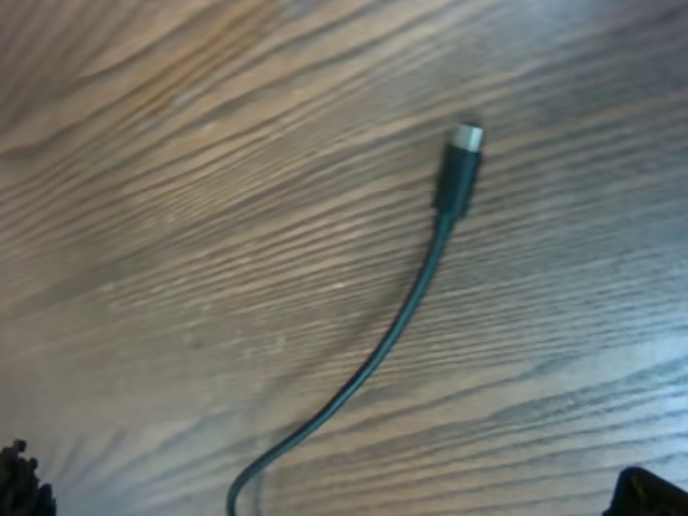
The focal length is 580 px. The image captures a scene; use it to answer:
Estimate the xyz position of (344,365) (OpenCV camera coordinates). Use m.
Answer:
(0.000, 0.044, 0.239)

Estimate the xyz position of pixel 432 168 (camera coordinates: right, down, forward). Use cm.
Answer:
(2.8, -2.8, 18.7)

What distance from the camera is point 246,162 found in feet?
0.712

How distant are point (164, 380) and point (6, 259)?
11.0cm

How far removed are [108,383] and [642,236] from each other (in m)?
0.274

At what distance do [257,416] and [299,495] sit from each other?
49 millimetres

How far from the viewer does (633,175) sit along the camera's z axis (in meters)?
0.163

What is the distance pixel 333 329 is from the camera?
233 mm

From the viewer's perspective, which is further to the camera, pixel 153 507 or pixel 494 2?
pixel 153 507

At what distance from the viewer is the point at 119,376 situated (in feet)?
1.020

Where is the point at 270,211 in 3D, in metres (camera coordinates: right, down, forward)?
(-0.028, -0.018, 0.222)

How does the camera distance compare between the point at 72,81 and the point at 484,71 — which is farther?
the point at 72,81

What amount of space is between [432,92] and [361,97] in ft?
0.076

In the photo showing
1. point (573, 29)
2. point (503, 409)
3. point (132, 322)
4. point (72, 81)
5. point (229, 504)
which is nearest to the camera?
point (573, 29)

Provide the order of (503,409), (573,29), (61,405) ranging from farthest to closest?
(61,405)
(503,409)
(573,29)

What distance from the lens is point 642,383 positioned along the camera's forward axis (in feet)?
0.613

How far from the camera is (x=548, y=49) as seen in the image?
6.29 inches

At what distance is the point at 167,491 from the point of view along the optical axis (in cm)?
34.0

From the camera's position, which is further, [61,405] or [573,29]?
[61,405]

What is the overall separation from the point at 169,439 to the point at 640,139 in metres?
0.270

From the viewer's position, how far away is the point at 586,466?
0.209m

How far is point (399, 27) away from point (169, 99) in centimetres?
9.5

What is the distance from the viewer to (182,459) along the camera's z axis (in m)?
0.318
